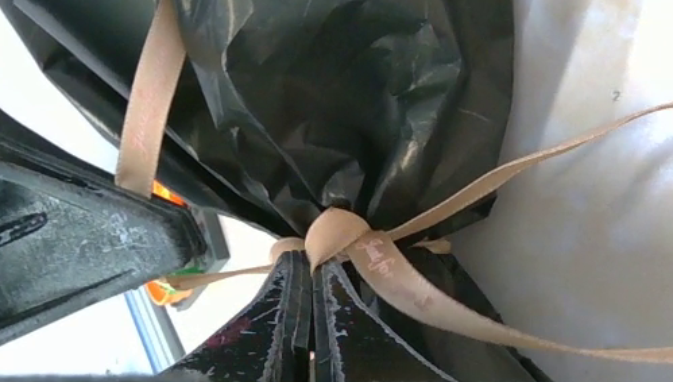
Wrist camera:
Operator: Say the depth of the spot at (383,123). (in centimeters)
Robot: 14.7
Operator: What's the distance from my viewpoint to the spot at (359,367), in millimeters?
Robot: 75
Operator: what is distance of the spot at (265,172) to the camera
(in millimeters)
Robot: 157
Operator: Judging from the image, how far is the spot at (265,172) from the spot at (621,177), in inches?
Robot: 3.5
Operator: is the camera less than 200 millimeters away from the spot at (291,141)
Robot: yes
